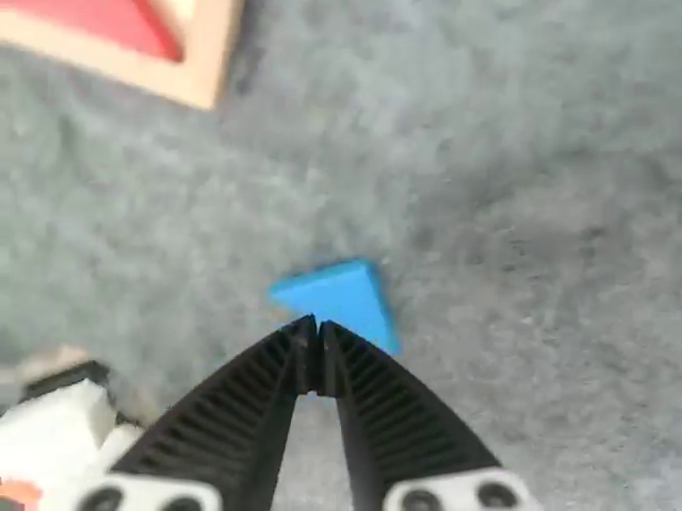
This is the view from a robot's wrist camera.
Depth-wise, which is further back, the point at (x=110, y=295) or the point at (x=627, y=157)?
point at (x=110, y=295)

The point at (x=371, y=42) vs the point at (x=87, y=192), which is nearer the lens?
point at (x=371, y=42)

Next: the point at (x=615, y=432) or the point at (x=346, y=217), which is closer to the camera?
point at (x=346, y=217)

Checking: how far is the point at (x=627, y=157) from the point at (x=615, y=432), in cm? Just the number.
11.8

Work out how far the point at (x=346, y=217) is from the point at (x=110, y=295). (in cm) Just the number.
9.6

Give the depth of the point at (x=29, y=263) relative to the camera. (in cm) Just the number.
17.9

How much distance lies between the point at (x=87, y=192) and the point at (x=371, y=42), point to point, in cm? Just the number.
10.3

